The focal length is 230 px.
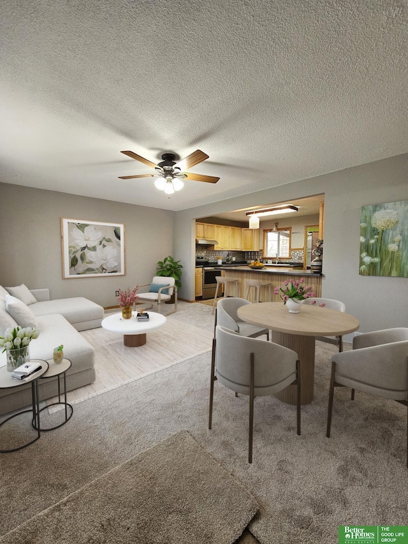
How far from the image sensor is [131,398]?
6.81 ft

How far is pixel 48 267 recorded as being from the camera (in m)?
4.70

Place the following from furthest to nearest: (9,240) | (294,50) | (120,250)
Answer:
(120,250)
(9,240)
(294,50)

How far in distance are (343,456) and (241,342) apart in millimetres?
1005

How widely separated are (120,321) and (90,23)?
9.37 feet

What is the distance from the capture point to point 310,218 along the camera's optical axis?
7293mm

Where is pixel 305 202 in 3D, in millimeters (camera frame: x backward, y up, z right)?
(-5340, 1617, 2367)

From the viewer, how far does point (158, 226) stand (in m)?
6.33

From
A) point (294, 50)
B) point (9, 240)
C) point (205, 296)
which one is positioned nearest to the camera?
point (294, 50)

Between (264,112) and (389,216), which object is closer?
(264,112)

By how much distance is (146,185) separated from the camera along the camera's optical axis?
4.19 m

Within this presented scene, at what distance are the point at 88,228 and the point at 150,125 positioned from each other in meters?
3.55

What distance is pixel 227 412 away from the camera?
1.91 m

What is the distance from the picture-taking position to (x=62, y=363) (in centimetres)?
187

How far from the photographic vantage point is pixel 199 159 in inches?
97.3

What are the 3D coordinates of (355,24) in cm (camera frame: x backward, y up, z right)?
(-124, 134, 82)

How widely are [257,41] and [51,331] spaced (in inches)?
123

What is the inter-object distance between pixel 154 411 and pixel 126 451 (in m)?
0.40

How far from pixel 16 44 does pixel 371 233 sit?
3.92 metres

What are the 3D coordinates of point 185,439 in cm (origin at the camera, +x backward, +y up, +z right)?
(-159, -116, -13)

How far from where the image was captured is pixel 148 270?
20.4 ft

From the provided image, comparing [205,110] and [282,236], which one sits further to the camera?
[282,236]

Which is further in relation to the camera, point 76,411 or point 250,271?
point 250,271
